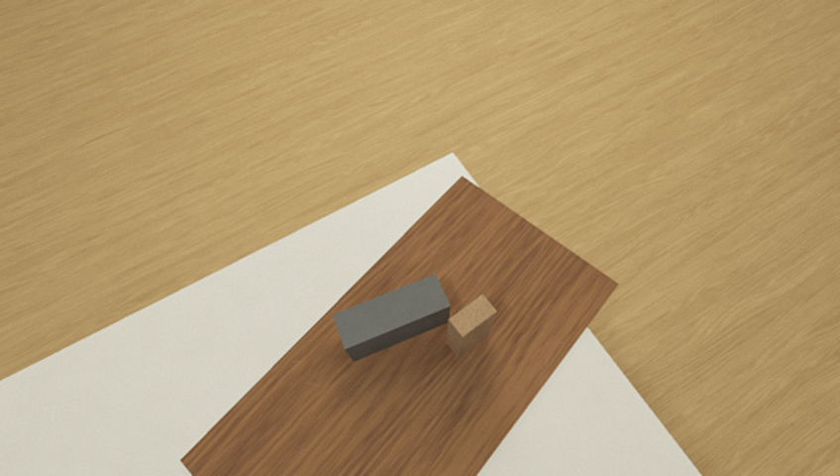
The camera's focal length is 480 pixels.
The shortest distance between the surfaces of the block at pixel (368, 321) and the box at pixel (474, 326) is 2.2 cm.
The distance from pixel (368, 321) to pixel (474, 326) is 14.4 cm.
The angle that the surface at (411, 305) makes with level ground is 0°.
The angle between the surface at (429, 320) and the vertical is 0°.
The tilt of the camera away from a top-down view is 27°.
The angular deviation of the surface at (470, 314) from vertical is 90°.
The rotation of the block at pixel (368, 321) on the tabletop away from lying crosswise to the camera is 22°.
